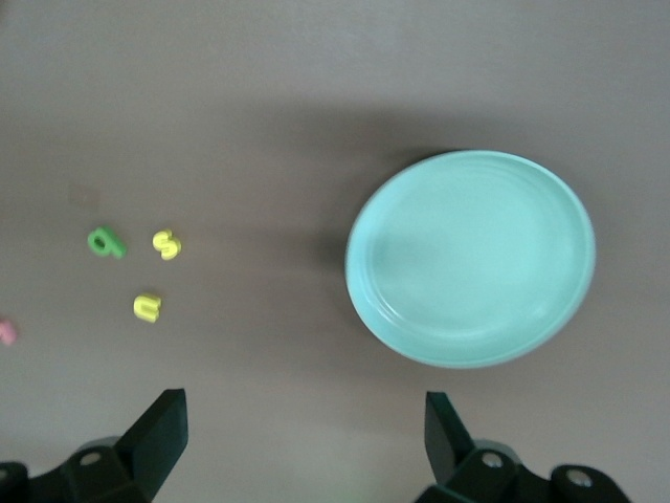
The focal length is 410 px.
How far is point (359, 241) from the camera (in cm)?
34.2
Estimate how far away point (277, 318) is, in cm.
40.5
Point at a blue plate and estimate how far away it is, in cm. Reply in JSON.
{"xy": [471, 250], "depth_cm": 35.1}
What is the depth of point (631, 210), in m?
0.326
